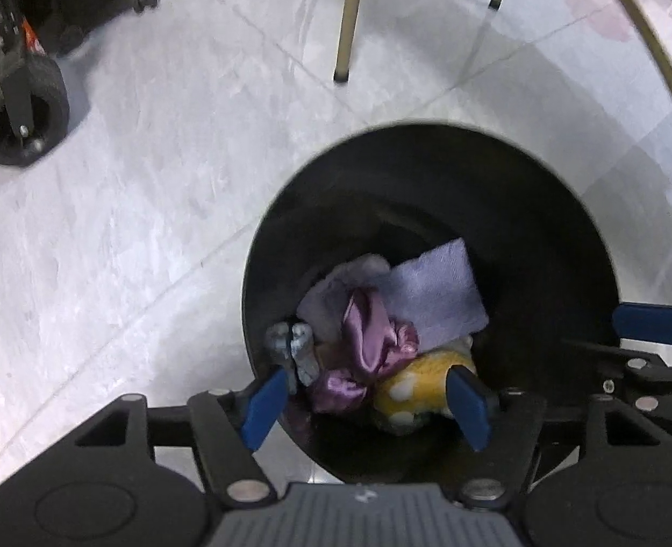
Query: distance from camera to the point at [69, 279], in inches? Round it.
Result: The depth is 18 in.
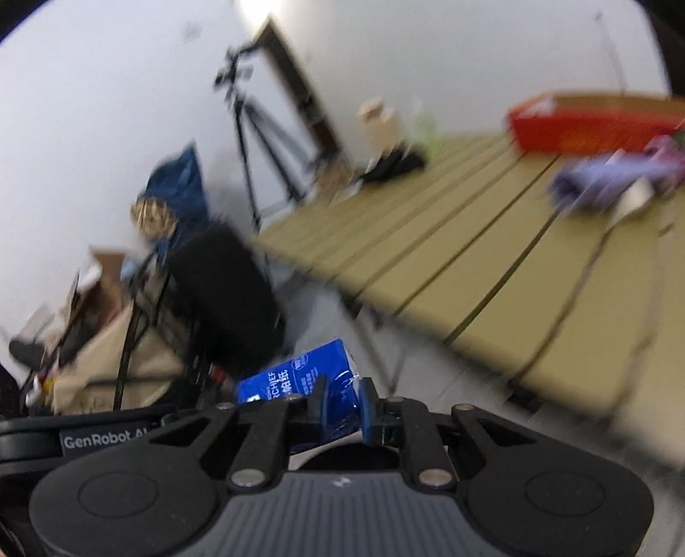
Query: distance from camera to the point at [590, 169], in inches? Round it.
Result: The depth is 8 in.
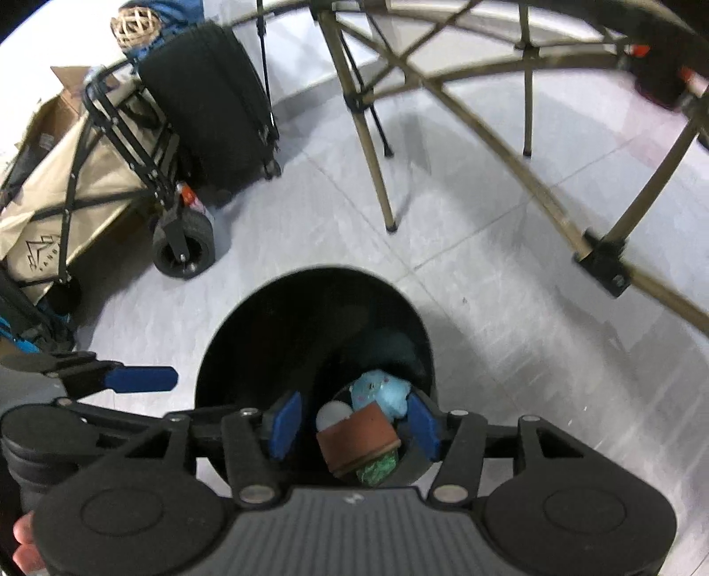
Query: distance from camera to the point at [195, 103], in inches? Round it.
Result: The depth is 25 in.
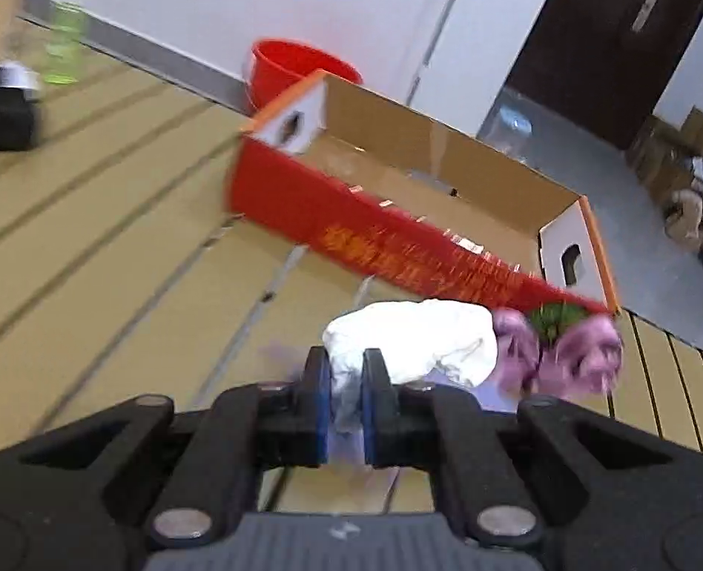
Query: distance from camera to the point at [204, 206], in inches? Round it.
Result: The depth is 17 in.
